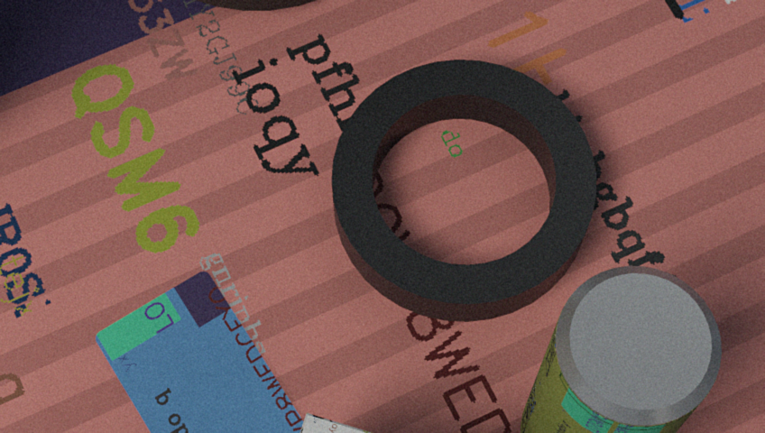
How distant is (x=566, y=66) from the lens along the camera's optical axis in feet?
2.12

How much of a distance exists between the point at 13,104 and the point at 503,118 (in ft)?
0.70

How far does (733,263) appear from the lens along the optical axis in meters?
0.61

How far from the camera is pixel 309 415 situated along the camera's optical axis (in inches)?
20.02

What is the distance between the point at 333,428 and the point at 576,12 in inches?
9.73

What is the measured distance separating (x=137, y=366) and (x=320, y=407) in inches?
3.03

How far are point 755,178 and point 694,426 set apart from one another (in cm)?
11.4

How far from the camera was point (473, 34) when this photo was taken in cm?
65.3

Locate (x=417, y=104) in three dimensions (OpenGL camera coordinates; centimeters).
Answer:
(1.5, 4.7, -61.4)

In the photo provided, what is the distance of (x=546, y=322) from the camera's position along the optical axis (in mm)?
605

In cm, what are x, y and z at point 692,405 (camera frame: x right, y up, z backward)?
(9.7, -5.9, -45.8)

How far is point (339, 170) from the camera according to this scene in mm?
603

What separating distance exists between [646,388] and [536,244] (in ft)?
0.47

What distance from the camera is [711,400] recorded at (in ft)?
1.94

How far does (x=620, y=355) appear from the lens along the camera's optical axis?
18.14 inches

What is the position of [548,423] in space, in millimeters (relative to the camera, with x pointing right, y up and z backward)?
(58, -73, -515)

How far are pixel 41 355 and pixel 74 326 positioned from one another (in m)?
0.02

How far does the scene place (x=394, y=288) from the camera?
59.0 cm
